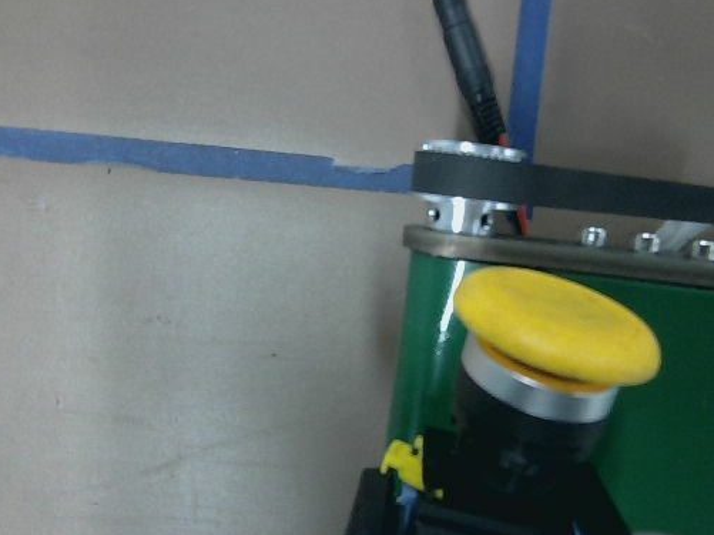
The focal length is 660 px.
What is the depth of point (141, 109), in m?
0.216
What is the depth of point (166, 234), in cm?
22.3
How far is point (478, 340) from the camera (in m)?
0.140
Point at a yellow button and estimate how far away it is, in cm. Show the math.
Location: (550, 323)
Opposite edges: (467, 278), (651, 378)
Size in the image = √((651 - 467)² + (378 - 278)²) = 209 px
Physical size ≈ 4.3 cm
Distance from the camera = focal length × physical size / size in the image = 660 × 4.3 / 209 = 13.6 cm
